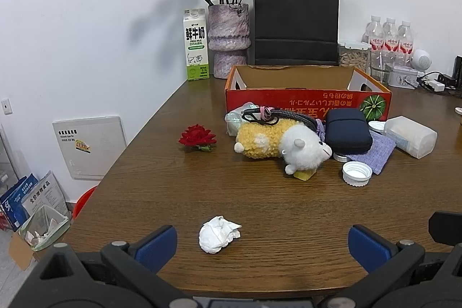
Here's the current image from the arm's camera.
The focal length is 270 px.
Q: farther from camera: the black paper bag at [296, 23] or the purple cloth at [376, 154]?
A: the black paper bag
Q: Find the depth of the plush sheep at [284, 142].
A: 367 mm
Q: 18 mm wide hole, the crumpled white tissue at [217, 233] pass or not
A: no
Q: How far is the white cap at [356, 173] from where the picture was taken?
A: 355 mm
